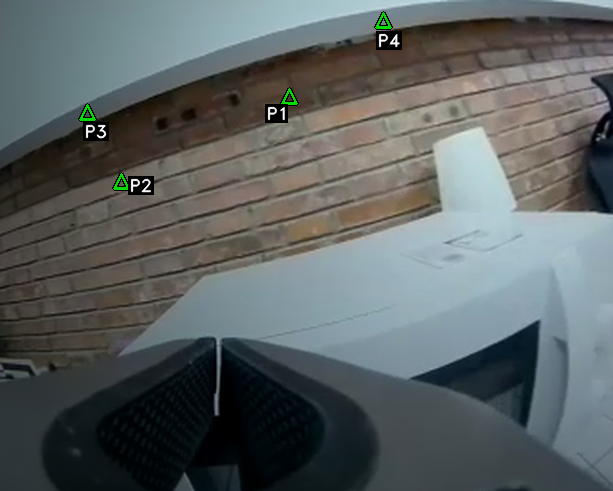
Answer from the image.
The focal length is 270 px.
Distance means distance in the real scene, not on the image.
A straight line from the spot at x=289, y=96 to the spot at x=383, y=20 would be 28.6cm long.
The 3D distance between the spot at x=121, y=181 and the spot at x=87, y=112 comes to 19.9cm.
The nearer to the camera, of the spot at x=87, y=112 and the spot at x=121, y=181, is the spot at x=87, y=112.
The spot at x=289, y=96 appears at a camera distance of 60.5cm.
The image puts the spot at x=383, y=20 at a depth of 52.2cm.
